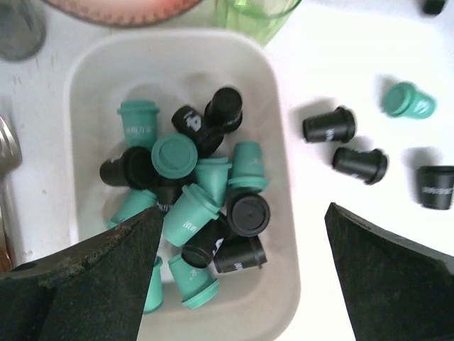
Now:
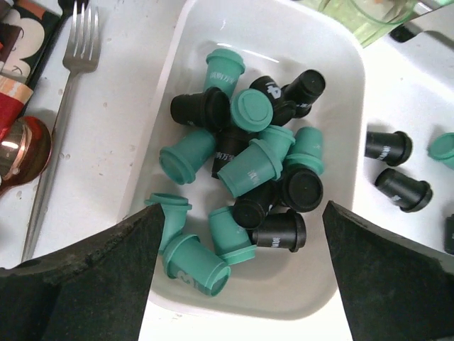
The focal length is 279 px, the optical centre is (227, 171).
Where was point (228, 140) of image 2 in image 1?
[166, 188]
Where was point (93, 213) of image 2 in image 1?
hidden
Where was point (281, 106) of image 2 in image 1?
[204, 138]
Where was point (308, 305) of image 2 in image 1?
[277, 324]
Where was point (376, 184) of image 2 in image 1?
[334, 165]
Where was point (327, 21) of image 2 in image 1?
[218, 34]
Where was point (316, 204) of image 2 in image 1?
[264, 225]
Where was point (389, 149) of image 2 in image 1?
[332, 131]
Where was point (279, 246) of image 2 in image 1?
[243, 268]
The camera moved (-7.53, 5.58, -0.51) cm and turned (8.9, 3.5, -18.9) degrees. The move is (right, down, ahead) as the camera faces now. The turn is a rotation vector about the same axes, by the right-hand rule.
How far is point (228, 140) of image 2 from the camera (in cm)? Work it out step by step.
Match in image 1: (166, 188)
Lens distortion: small
With the camera's turn undone = (166, 188) rotated by (-8.9, -3.5, 18.9) degrees = (137, 208)
Shift in x = 137 − 228 = -91 px
Pixels from centre = 137 − 227 = -90 px
Depth = (focal length × move right − pixels from centre × move ahead) ÷ shift = (279 × (-7.53) − (-90) × (-0.51)) ÷ (-91) = (-2100.87 − 45.9) ÷ (-91) = -2146.77 ÷ (-91) = 23.6 cm
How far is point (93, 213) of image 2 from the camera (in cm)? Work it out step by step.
Match in image 1: hidden, so can't triangulate
Estimated depth ≈ 22.2 cm
